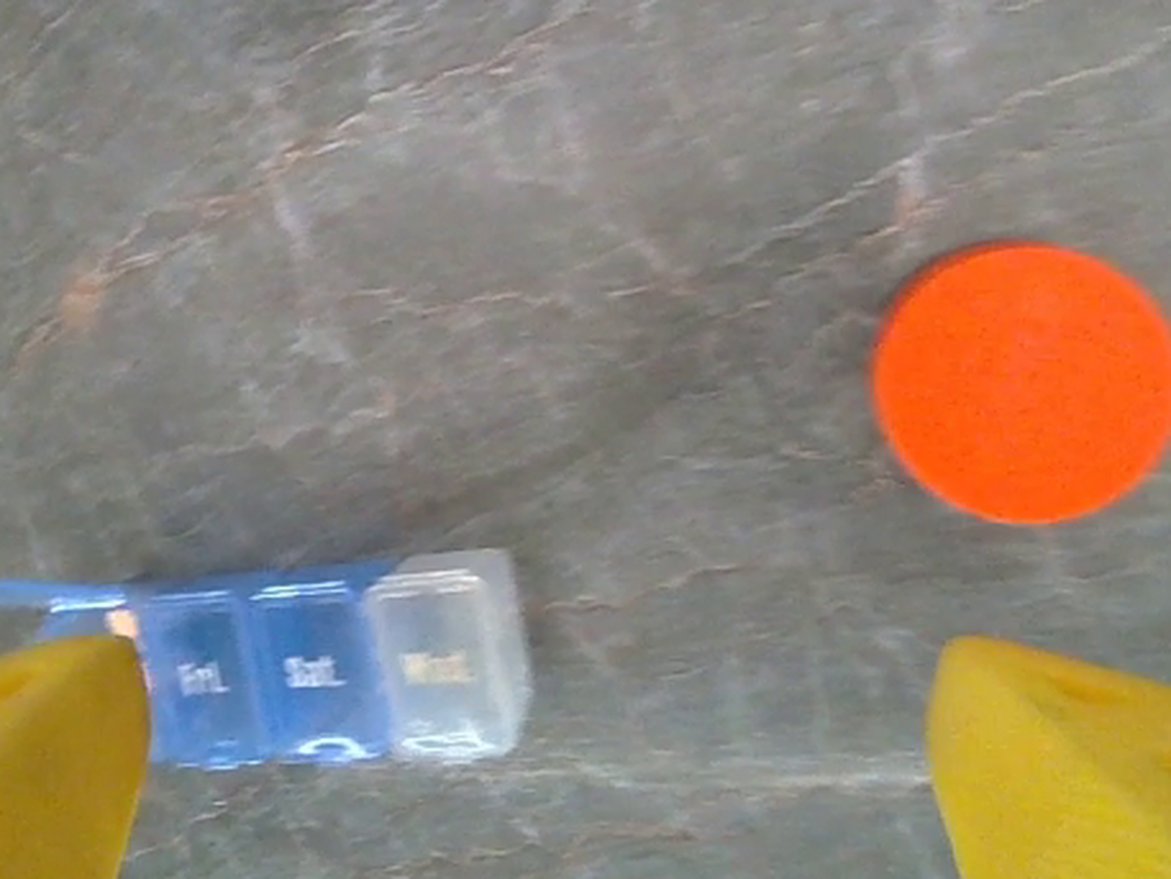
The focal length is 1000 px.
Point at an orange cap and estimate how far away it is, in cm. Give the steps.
Position in the image: (1028, 375)
Endpoints: (1028, 244), (1028, 524)
Span in pixels = 524 − 244 = 280 px
True span ≈ 5.1 cm
Distance = focal length × true span ÷ span in pixels = 1000 × 5.1 ÷ 280 = 18.2 cm
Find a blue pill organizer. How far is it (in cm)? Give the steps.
Position in the image: (334, 665)
Endpoints: (214, 577), (226, 766)
Span in pixels = √((226 − 214)² + (766 − 577)²) = 189 px
True span ≈ 4.3 cm
Distance = focal length × true span ÷ span in pixels = 1000 × 4.3 ÷ 189 = 22.8 cm
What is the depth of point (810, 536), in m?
0.209
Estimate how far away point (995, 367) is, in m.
0.180
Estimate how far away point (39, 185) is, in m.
0.250
